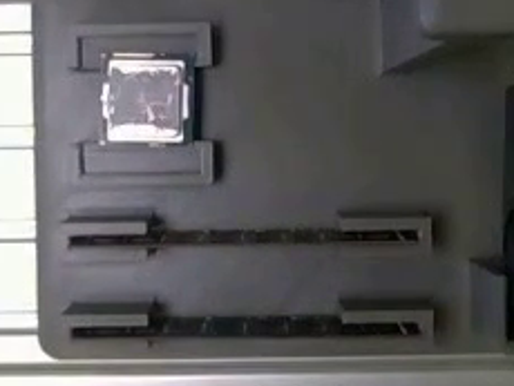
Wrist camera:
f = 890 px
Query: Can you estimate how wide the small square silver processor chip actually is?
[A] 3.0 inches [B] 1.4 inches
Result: B
